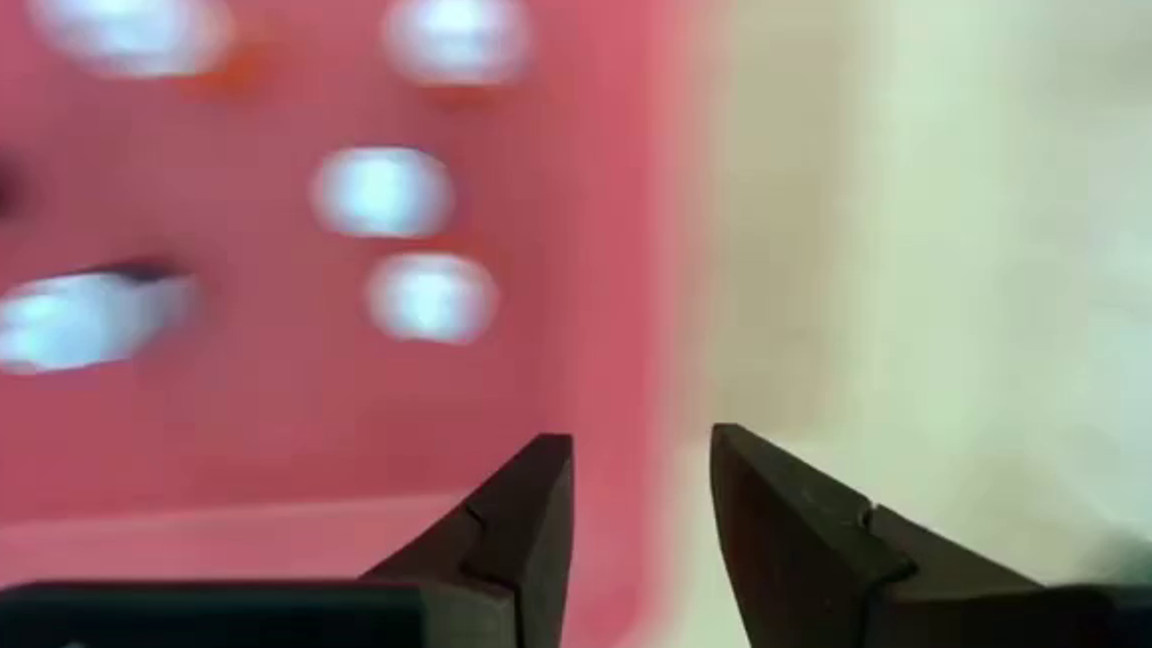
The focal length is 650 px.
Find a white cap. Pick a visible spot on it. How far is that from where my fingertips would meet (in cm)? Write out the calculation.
Where the fingertips would meet: at (639, 446), depth ≈ 10.9 cm
White cap: at (455, 34), depth ≈ 12.4 cm
Ahead = object depth − fingertip depth = 12.4 − 10.9 = 1.5 cm
Right of the fingertips ≈ -3.4 cm
Down from the fingertips ≈ -7.6 cm
Straight-line distance = √(ahead² + right² + down²) = √(1.5² + (-3.4)² + (-7.6)²) = 8.5 cm
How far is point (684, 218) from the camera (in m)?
0.178
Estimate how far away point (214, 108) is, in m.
0.148
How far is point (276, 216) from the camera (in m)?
0.157
